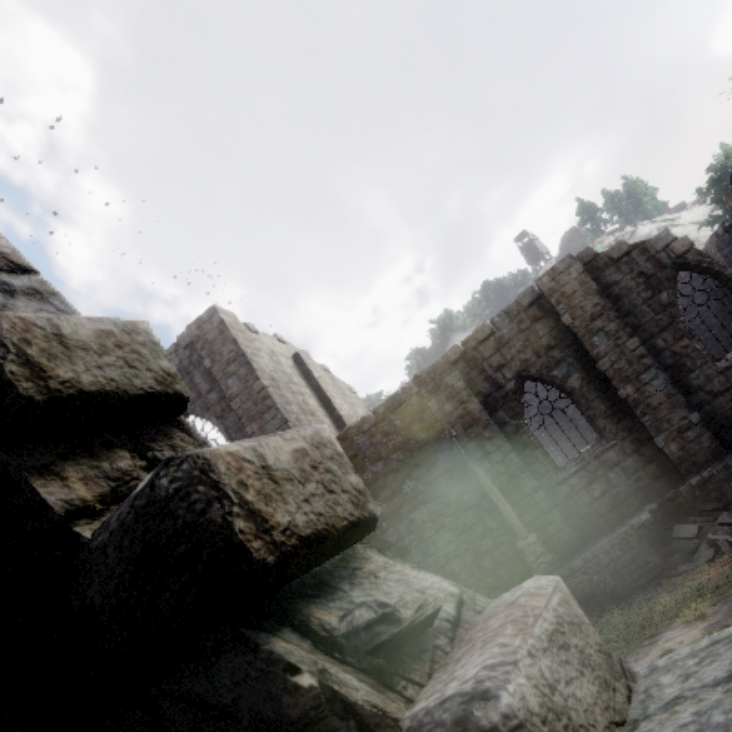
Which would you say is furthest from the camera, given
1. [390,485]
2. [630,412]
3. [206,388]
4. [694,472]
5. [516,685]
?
[206,388]

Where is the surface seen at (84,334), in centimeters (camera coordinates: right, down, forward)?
(-110, -11, 250)

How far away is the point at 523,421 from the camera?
1698cm

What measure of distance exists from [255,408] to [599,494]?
36.0ft

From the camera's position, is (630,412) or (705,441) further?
(630,412)

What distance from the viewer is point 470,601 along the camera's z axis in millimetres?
2007

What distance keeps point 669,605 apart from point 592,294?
8776 millimetres

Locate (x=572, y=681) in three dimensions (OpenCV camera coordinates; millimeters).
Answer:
(583, 894, 1500)

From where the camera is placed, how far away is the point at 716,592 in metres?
10.2

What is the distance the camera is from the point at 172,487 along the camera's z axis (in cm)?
171

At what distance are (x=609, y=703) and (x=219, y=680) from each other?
3.83 ft

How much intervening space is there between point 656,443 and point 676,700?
15.5 meters

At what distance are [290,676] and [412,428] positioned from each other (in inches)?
645

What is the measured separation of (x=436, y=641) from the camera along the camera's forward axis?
5.82 ft

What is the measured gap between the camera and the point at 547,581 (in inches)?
73.8

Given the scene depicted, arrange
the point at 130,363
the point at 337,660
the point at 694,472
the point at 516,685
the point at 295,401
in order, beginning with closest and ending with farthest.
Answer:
1. the point at 516,685
2. the point at 337,660
3. the point at 130,363
4. the point at 694,472
5. the point at 295,401

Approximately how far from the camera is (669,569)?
1319cm

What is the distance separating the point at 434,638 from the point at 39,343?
1.76 meters

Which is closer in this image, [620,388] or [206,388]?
[620,388]

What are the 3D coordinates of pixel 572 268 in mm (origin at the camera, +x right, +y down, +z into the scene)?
(5948, -2766, 16596)

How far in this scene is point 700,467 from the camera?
1474 centimetres

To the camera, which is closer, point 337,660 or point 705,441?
point 337,660

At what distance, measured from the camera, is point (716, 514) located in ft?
43.8
